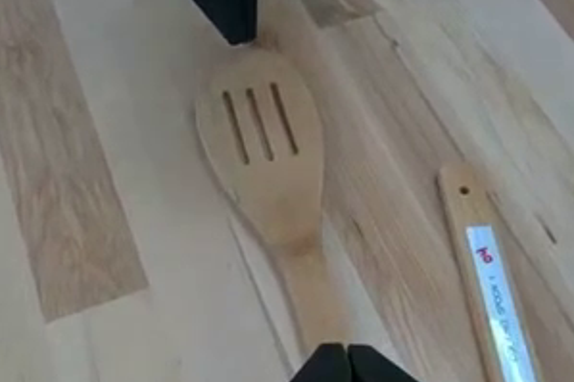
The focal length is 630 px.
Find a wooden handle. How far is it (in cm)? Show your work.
Pixel: (477, 229)
Edges: (475, 330), (523, 317)
Size in pixels = sqrt((523 - 475)^2 + (330 - 317)^2) = 50 px
Real size ≈ 2.3 cm
Depth = focal length * real size / size in pixels = 630 * 2.3 / 50 = 29.0 cm
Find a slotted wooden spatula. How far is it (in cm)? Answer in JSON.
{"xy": [256, 110], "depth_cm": 31.7}
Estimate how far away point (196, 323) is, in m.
0.267
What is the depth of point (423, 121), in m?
0.320
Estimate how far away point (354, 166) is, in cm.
30.6
